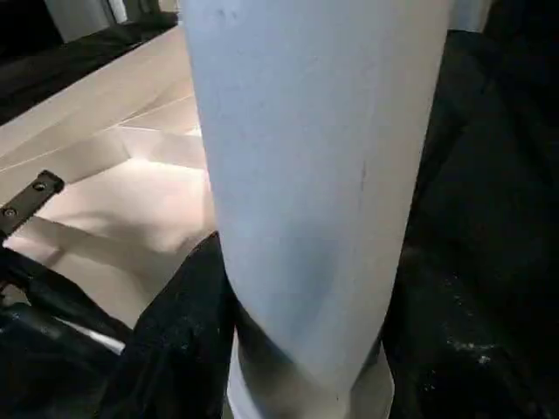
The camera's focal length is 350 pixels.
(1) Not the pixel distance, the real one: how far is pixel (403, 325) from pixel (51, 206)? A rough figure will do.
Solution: 342mm
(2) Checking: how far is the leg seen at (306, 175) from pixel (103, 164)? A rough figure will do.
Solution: 362mm
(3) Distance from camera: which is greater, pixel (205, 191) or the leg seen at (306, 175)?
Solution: pixel (205, 191)
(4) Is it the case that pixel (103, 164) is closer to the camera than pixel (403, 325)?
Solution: no
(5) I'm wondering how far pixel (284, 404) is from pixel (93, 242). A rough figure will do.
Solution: 251mm
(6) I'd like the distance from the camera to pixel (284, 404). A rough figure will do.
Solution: 81mm
